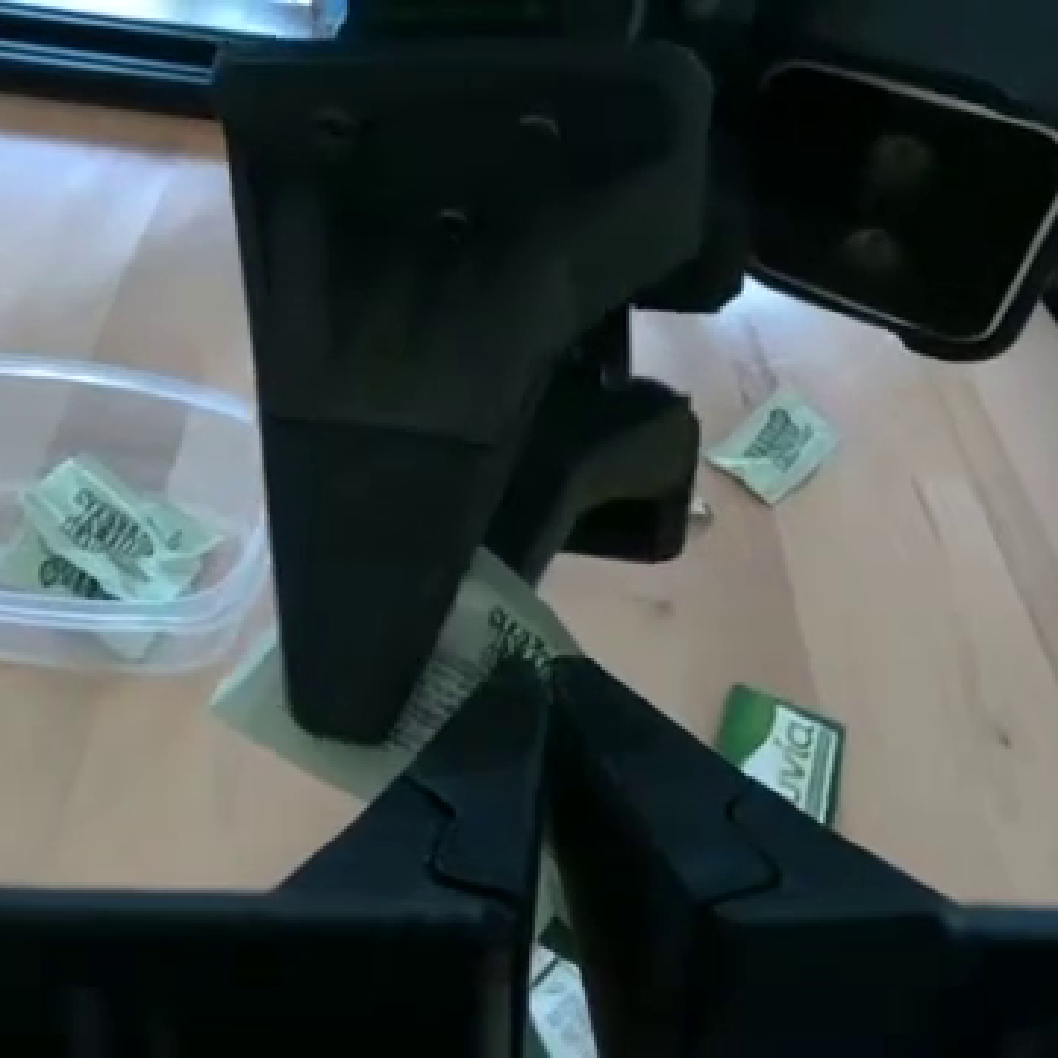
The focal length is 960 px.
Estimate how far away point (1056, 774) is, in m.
0.313
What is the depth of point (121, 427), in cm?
34.4
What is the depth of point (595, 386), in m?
0.153
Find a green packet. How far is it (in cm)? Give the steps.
Pixel: (780, 445)
Endpoints: (748, 422), (804, 478)
Size in pixels = sqrt((804 - 748)^2 + (478 - 422)^2) = 79 px
Actual size ≈ 3.4 cm
Depth = focal length * actual size / size in pixels = 960 * 3.4 / 79 = 41.3 cm
